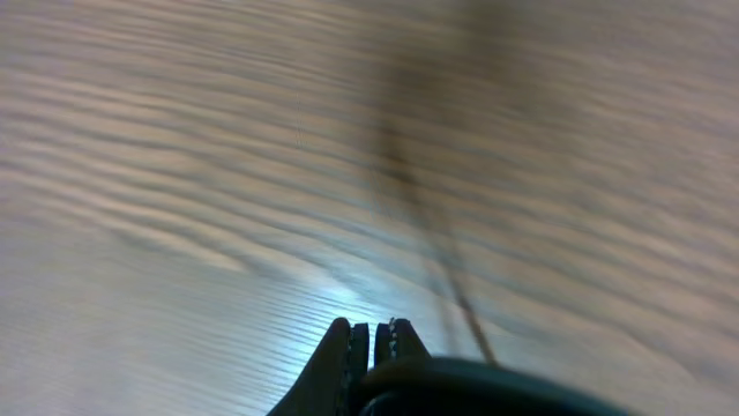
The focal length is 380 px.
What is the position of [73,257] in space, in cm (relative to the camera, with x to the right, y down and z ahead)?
(-16.7, 2.7, 20.8)

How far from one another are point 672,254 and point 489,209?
0.088 m

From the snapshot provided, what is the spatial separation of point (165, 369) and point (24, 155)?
143 mm

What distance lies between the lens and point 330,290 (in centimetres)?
19.3

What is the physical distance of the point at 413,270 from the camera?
188 mm

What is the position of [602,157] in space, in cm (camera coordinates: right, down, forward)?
(10.9, -2.4, 17.6)

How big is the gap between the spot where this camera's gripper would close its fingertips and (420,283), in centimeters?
9.7

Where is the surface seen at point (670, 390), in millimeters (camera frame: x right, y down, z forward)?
(144, 88, 179)

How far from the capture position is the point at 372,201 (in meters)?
0.188

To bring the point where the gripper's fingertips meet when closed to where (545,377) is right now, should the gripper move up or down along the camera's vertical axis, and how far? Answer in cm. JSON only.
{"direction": "down", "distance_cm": 5.0}

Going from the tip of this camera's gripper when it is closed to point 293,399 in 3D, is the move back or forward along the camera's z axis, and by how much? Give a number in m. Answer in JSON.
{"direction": "back", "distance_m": 0.037}

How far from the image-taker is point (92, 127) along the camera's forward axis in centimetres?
20.2

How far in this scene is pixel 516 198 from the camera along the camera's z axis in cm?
18.1

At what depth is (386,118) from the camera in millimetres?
185

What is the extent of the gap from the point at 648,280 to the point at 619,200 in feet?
0.134

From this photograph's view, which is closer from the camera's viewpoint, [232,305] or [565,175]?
[565,175]

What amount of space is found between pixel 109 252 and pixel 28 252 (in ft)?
0.164

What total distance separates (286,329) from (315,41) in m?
0.149

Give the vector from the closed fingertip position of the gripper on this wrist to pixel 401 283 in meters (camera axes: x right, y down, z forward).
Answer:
(0.016, 0.004, 0.094)

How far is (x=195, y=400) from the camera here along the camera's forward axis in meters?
0.205

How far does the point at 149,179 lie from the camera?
0.657 ft

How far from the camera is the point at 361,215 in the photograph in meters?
0.189

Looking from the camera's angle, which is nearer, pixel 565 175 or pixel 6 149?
pixel 565 175

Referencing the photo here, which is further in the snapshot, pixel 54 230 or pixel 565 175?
pixel 54 230

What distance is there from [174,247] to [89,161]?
68 millimetres
